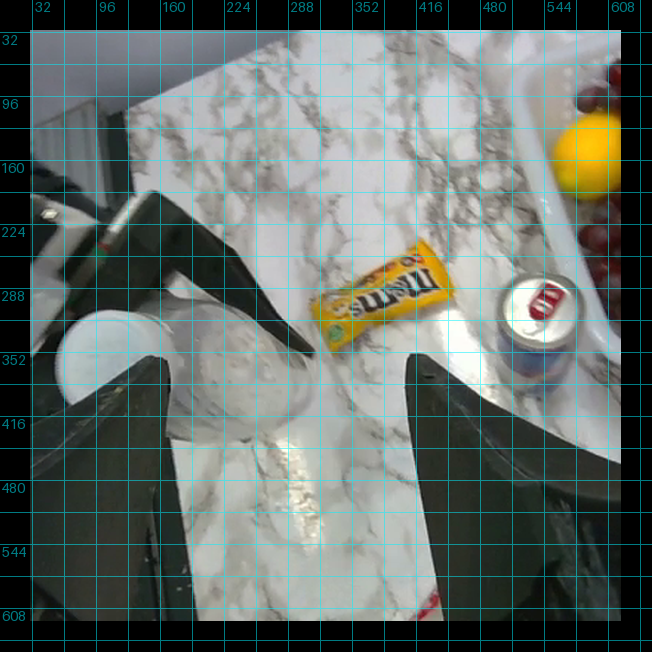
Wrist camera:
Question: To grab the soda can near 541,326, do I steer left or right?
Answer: Right

